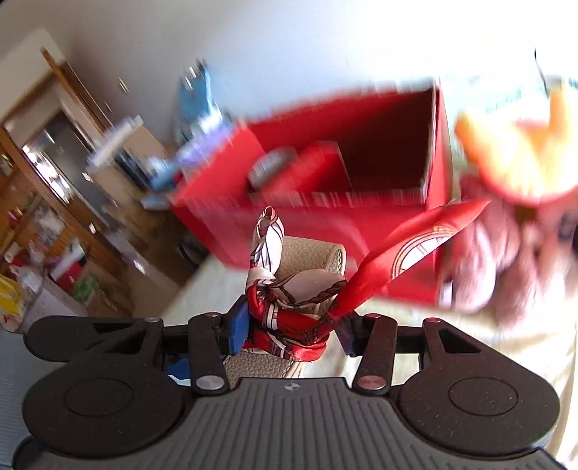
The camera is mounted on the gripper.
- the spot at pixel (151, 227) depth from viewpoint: 1163 millimeters
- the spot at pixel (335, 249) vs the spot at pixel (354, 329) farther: the spot at pixel (335, 249)
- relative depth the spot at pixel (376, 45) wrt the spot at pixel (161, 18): -191 millimeters
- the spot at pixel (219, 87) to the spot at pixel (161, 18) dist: 394 millimeters
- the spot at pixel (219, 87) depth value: 909 millimeters
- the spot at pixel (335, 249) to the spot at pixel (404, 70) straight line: 610 millimeters
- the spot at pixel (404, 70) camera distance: 528 millimeters
